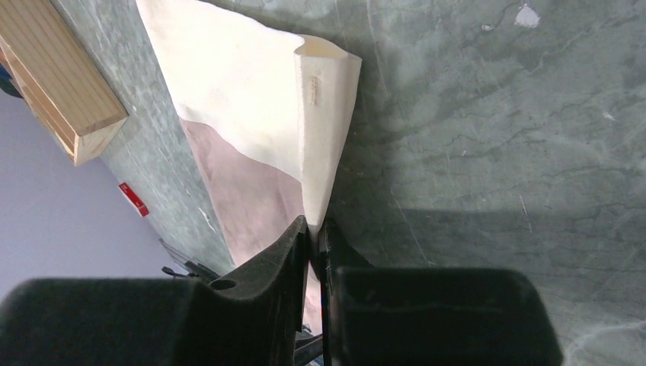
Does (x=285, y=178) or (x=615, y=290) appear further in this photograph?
(x=285, y=178)

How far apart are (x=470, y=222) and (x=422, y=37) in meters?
0.061

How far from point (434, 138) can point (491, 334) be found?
0.255ft

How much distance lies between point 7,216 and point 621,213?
2.945 feet

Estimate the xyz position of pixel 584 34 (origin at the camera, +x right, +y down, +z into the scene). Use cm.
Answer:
(5.0, -2.9, 6.4)

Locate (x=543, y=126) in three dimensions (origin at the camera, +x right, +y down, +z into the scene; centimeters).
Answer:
(5.1, -1.3, 7.8)

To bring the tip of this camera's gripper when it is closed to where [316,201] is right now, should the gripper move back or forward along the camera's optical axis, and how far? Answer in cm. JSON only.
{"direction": "back", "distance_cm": 1.8}

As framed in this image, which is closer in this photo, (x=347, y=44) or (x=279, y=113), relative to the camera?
(x=347, y=44)

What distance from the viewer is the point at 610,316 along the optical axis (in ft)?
0.308

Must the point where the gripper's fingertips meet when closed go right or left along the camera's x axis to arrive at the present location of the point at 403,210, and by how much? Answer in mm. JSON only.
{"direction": "right", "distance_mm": 35}

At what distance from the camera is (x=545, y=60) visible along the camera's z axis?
71 mm

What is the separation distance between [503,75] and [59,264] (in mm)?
885

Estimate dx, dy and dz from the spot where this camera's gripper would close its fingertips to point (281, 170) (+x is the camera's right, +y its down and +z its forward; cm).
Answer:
(-1.9, -2.4, 2.3)

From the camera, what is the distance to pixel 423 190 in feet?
0.383

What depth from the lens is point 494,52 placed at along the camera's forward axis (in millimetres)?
77

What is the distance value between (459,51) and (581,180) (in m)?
0.043

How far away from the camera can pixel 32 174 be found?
662 millimetres

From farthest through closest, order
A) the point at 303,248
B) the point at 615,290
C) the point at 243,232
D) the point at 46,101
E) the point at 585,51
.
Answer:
the point at 46,101 → the point at 243,232 → the point at 303,248 → the point at 615,290 → the point at 585,51

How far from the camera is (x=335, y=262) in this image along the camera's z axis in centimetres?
8.9

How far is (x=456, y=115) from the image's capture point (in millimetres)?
92

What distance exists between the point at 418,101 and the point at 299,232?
0.201 ft

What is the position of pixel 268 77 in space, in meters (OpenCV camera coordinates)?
(-0.025, -0.043, 0.137)

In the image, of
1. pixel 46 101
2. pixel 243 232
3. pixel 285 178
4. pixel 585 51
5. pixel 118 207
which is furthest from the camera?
pixel 118 207

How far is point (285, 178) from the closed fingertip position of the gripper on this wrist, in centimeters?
3.6

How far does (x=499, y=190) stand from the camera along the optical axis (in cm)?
9.6

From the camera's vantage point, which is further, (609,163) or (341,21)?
(341,21)

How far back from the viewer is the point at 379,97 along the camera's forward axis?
0.351ft
